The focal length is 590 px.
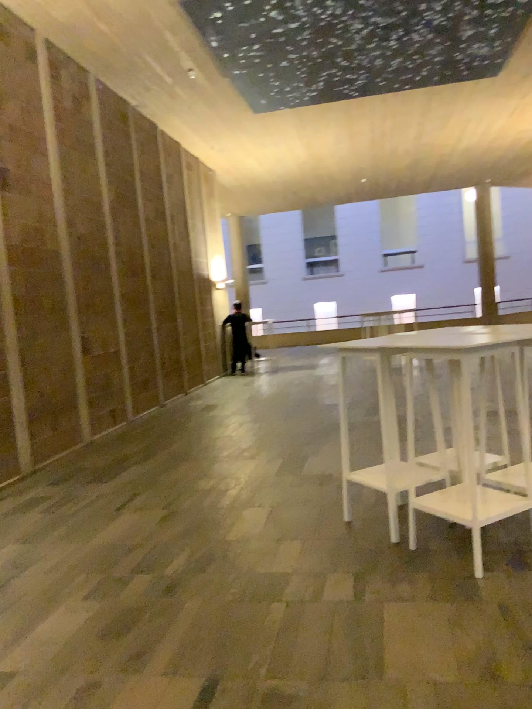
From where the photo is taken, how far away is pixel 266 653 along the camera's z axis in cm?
246

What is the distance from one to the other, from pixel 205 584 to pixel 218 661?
28.3 inches

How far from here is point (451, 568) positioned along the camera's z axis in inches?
121

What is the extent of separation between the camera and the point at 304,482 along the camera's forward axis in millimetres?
4762

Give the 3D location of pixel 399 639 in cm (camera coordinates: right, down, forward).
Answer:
(56, 122, 246)

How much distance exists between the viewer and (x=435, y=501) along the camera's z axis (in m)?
3.31

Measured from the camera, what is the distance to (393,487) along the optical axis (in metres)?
3.50

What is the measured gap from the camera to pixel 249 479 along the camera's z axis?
4.97 m

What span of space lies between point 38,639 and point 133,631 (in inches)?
17.4

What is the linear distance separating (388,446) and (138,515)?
75.0 inches

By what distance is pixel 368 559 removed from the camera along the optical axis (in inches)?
129

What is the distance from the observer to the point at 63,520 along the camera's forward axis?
14.4 ft

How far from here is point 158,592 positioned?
3086 mm

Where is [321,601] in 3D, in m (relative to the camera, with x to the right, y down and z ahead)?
(0.28, 1.24, 2.86)

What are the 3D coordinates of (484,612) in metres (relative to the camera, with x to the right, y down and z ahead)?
(0.98, 1.18, 2.62)
